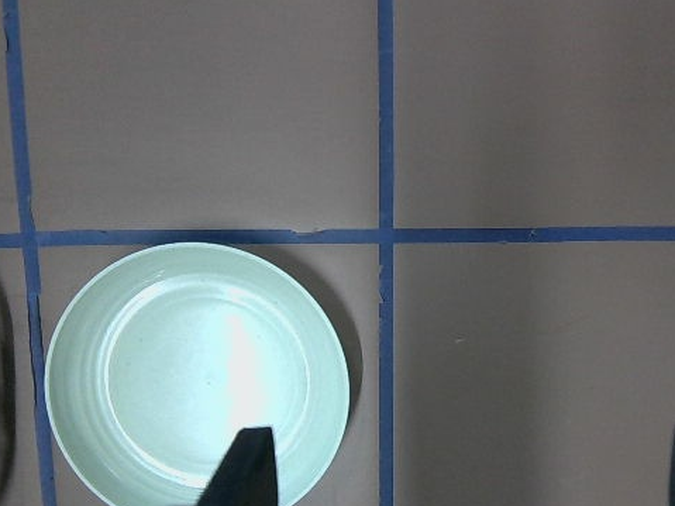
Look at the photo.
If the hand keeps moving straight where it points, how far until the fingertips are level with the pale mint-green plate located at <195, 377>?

roughly 28.2 centimetres

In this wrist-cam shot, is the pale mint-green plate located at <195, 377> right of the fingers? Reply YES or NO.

NO

